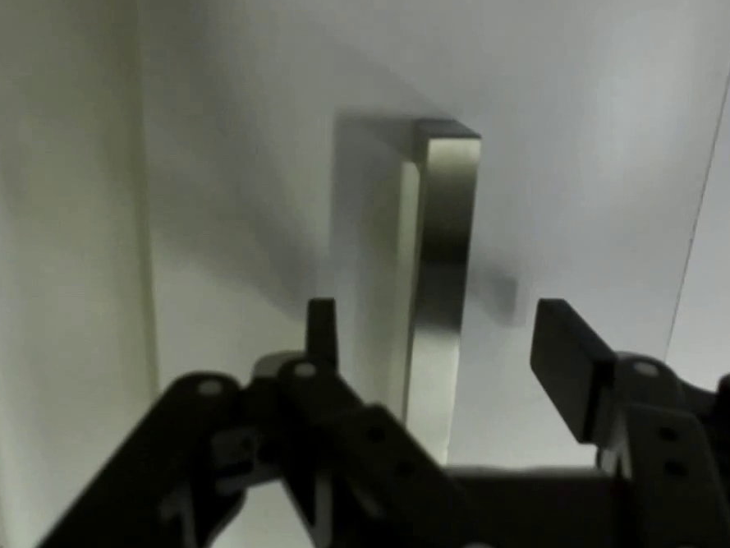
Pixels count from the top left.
**Please report the distance between the lens and the metal bar handle @ <448, 216>. In cm, please. Return JSON.**
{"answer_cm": 15.5}

**Tell me how far into the scene pixel <192, 308> sits, measured from the camera. In cm, please. Return JSON.**
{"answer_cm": 18.3}

**which one closer to camera, pixel <439, 40> or pixel <537, 477>? Return JSON.**
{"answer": "pixel <537, 477>"}

**which one closer to camera, pixel <200, 393> or pixel <540, 370>? Return JSON.**
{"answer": "pixel <200, 393>"}

**If you measured from the camera, would pixel <30, 534> or pixel <199, 222> be closer? Return JSON.**
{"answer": "pixel <199, 222>"}

